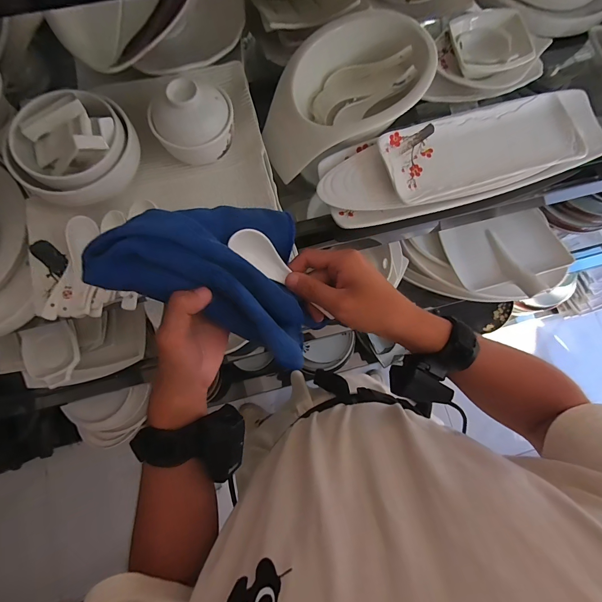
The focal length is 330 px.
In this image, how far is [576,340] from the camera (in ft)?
4.700

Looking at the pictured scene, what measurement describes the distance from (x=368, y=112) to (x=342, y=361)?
0.766 metres

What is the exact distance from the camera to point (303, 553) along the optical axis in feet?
0.704

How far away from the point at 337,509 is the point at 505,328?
1556 millimetres

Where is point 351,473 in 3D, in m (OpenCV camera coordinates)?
(0.043, 0.146, 0.275)

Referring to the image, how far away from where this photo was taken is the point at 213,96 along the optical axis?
1.392 ft

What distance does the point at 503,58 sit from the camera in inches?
20.74

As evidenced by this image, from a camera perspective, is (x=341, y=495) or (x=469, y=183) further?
(x=469, y=183)

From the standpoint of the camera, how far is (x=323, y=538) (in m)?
0.218

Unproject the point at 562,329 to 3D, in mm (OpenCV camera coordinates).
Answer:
(1163, 127, 1445)

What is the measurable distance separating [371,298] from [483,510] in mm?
173

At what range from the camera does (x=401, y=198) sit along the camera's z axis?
46.2 cm

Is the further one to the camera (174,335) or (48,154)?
(48,154)

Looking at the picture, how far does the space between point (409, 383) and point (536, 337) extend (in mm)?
1437

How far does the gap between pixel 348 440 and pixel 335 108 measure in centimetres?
46.4

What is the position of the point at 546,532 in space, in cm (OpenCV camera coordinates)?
(13.8, 13.0, 18.0)

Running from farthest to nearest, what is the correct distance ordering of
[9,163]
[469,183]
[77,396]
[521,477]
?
[77,396] > [469,183] > [9,163] > [521,477]

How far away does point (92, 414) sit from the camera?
1175mm

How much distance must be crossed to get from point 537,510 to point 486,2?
0.801m

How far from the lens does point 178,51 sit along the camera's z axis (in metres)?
0.560

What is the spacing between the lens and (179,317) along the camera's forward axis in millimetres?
253

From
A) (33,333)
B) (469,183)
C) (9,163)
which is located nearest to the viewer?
(9,163)

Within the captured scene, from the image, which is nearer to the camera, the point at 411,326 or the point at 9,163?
the point at 411,326
